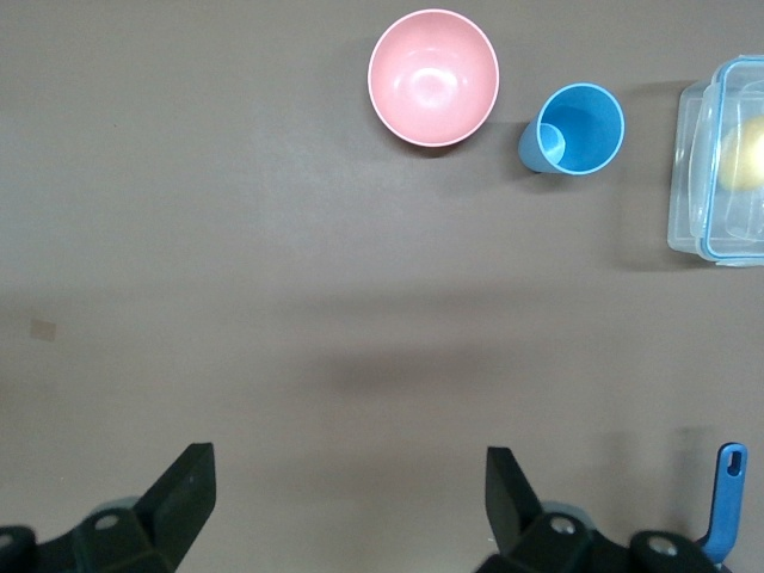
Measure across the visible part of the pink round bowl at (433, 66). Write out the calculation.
Real span ≈ 13.5 cm
Edges: (368, 78), (498, 78)
Span in the image = 498 − 368 = 130 px
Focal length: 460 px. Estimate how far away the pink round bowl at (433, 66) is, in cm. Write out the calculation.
Depth = focal length × real span / span in the image = 460 × 13.5 / 130 = 47.8 cm
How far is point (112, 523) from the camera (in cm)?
10.4
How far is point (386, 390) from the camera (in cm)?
57.2
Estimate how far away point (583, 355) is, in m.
0.570
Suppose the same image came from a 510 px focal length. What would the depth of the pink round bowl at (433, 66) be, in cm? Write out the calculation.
Depth = focal length × real span / span in the image = 510 × 13.5 / 130 = 53.0 cm
